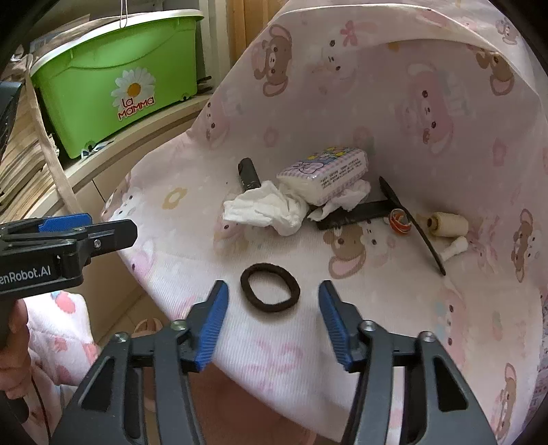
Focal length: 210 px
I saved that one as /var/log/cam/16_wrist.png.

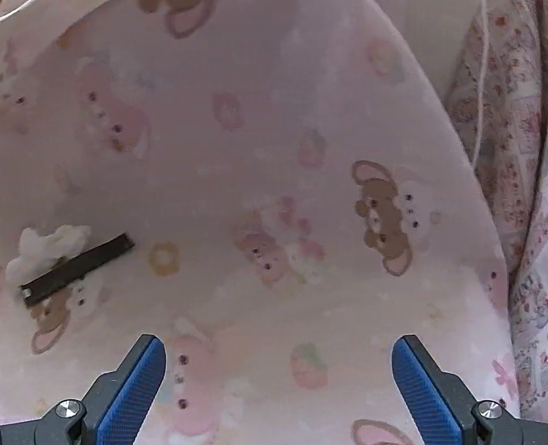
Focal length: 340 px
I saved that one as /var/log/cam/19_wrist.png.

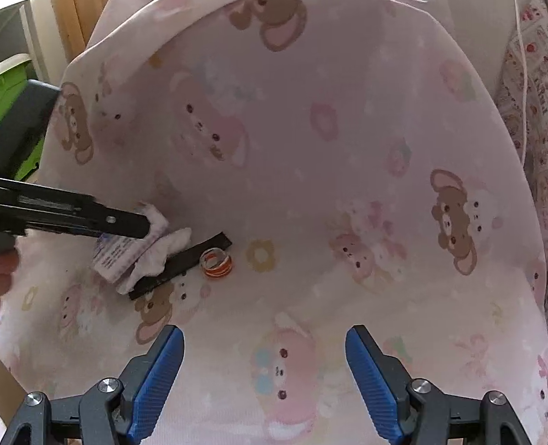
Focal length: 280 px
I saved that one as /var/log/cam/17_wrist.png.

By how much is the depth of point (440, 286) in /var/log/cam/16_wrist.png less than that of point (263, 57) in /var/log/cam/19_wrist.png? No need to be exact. 56mm
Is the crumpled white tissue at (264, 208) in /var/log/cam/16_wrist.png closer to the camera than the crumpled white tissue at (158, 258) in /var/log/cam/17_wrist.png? yes
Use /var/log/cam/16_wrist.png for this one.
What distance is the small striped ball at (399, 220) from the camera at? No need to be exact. 167mm
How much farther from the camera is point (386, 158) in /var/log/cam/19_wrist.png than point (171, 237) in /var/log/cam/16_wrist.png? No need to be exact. 69mm
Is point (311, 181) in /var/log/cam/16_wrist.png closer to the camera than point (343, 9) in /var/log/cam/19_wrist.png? yes
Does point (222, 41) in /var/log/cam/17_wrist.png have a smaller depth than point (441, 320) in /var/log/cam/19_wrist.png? yes
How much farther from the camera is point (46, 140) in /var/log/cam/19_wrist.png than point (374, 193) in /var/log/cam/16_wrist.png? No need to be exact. 30mm
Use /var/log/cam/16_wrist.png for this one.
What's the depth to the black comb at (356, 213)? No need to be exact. 179mm
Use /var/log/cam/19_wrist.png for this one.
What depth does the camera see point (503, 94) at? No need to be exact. 279mm
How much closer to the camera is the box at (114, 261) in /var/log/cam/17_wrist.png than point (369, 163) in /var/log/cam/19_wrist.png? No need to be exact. 44mm
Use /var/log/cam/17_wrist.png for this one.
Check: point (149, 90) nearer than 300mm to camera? yes
